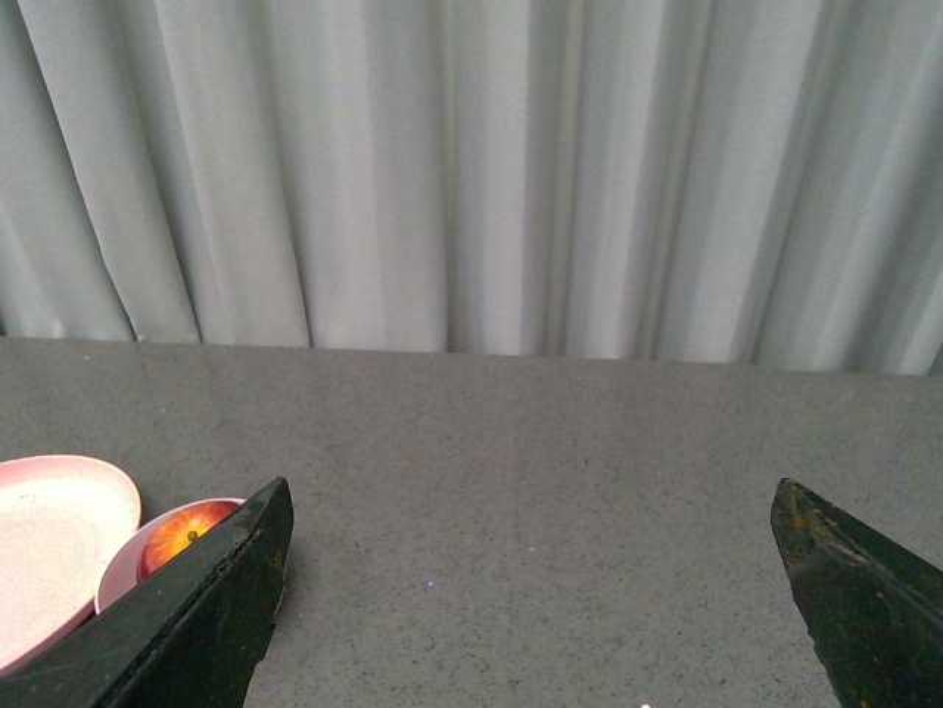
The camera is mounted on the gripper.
Query: Before approaching the apple at (184, 528), how far must I move horizontally and vertically to be lined up, in inches? Reply in plain English.
Result: Move the gripper 7.9 in left and 8.7 in down.
Query: How far forward must the end effector still travel before its fingertips draw even with the apple at (184, 528), in inches? Reply in plain English.
Result: 8.0 in or so.
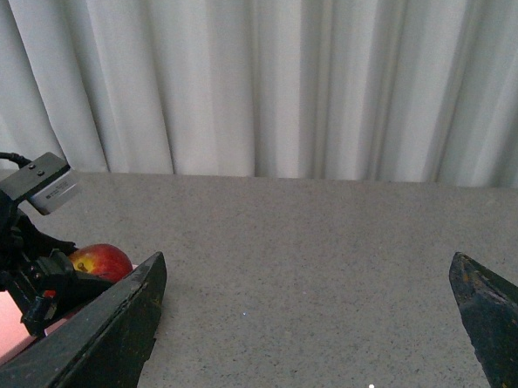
Query: Before approaching the apple at (102, 260), how far must I move horizontally and vertically to be lined up, in inches? Reply in plain English.
Result: Move the gripper 7.2 in left and 7.0 in down.
Query: How far forward must the end effector still travel before its fingertips draw even with the apple at (102, 260), in inches? Reply in plain English.
Result: 7.6 in or so.
